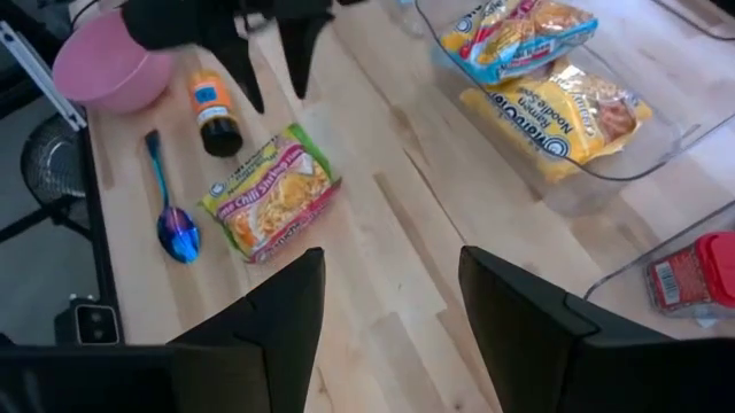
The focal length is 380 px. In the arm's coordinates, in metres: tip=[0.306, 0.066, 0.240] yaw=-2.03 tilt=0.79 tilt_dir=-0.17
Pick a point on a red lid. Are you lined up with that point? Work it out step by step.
Red lid: pixel (716, 244)
Spot straight below the gripper: (456, 328)
Offset right in the image ≈ 0.172 m
Offset up in the image ≈ 0.042 m
Image right, in the arm's axes = (cos(yaw), sin(yaw)) = (cos(-2.03), sin(-2.03)) = (-0.443, -0.896)
Image up, in the arm's axes = (-sin(yaw), cos(yaw)) = (0.896, -0.443)
Move = offset right × image right + offset up × image up = 0.172 × (-0.443, -0.896) + 0.042 × (0.896, -0.443) = (-0.039, -0.173) m
Goal = tip + move = (0.306, 0.066) + (-0.039, -0.173) = (0.267, -0.107) m
Length of the move = √((-0.039)² + (-0.173)²) = 0.177 m
Lined up (within 0.02 m)? 0.177 ≥ 0.02, so no
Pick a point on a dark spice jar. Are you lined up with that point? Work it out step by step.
Dark spice jar: pixel (690, 279)
Spot straight below the gripper: (456, 328)
Offset right in the image ≈ 0.164 m
Offset up in the image ≈ 0.025 m
Image right, in the arm's axes = (cos(yaw), sin(yaw)) = (cos(-2.03), sin(-2.03)) = (-0.443, -0.896)
Image up, in the arm's axes = (-sin(yaw), cos(yaw)) = (0.896, -0.443)
Move = offset right × image right + offset up × image up = 0.164 × (-0.443, -0.896) + 0.025 × (0.896, -0.443) = (-0.050, -0.158) m
Goal = tip + move = (0.306, 0.066) + (-0.050, -0.158) = (0.256, -0.092) m
Length of the move = √((-0.050)² + (-0.158)²) = 0.166 m
Lined up (within 0.02 m)? 0.166 ≥ 0.02, so no
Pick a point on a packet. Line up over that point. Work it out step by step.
Packet: pixel (273, 195)
Spot straight below the gripper: (456, 328)
Offset right in the image ≈ -0.163 m
Offset up in the image ≈ 0.127 m
Image right, in the arm's axes = (cos(yaw), sin(yaw)) = (cos(-2.03), sin(-2.03)) = (-0.443, -0.896)
Image up, in the arm's axes = (-sin(yaw), cos(yaw)) = (0.896, -0.443)
Move = offset right × image right + offset up × image up = -0.163 × (-0.443, -0.896) + 0.127 × (0.896, -0.443) = (0.186, 0.090) m
Goal = tip + move = (0.306, 0.066) + (0.186, 0.090) = (0.492, 0.156) m
Length of the move = √(0.186² + 0.090²) = 0.207 m
Lined up before the move (within 0.02 m)? 0.207 ≥ 0.02, so no
